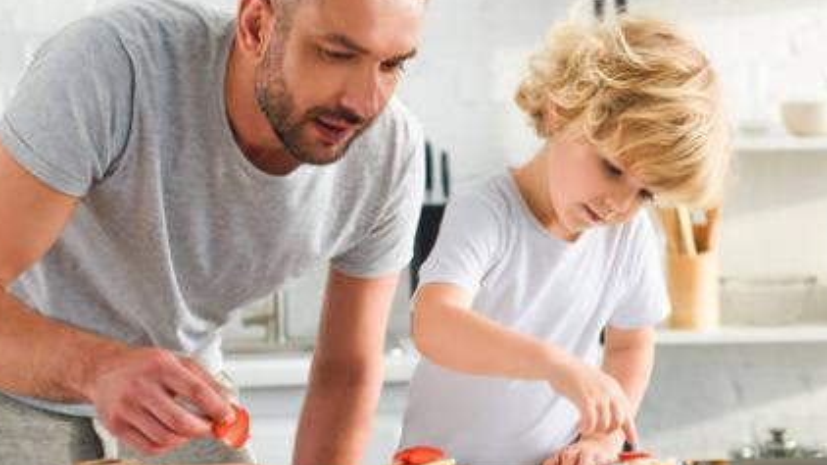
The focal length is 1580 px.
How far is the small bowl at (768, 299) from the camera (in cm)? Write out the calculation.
Edges: (720, 300), (812, 298)
True size ≈ 20.9 cm
Size in pixels = √((812 - 720)² + (300 - 298)²) = 92 px
Distance from the camera = focal length · true size / size in pixels = 1580 · 20.9 / 92 = 358.9 cm
